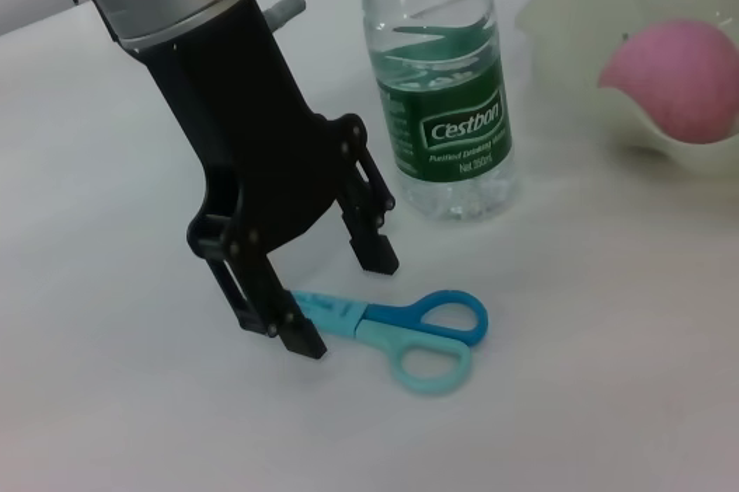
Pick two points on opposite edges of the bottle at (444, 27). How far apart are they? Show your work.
Real size ≈ 5.8 cm
Opposite edges: (365, 39), (495, 20)
Size in pixels = √((495 − 365)² + (39 − 20)²) = 131 px
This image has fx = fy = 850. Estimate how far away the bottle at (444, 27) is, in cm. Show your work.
Distance = focal length × real size / size in pixels = 850 × 5.8 / 131 = 37.6 cm
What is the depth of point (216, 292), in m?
0.43
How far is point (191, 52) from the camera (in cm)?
27.6
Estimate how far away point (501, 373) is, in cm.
34.7
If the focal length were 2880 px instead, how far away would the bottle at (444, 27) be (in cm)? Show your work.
Distance = focal length × real size / size in pixels = 2880 × 5.8 / 131 = 127.5 cm
